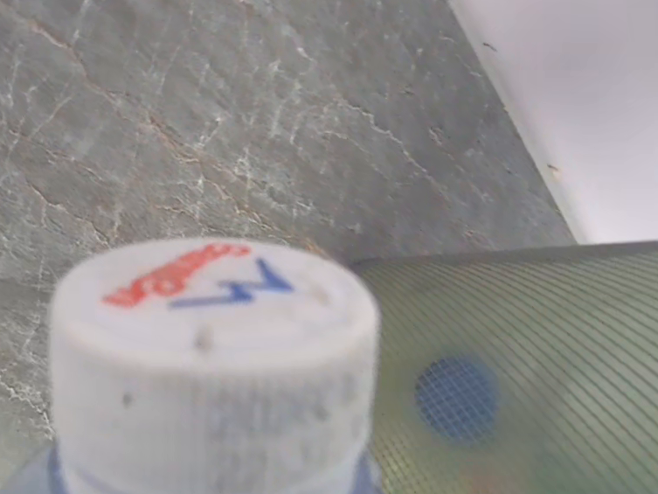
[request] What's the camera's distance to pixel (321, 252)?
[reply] 34.4 cm
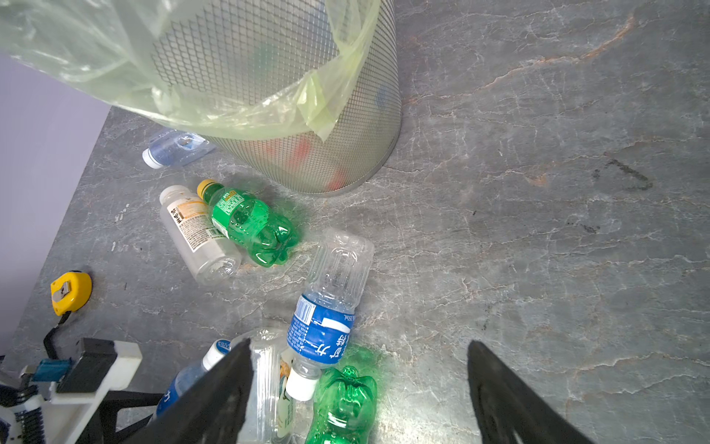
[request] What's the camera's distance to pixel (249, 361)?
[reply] 9.6 cm
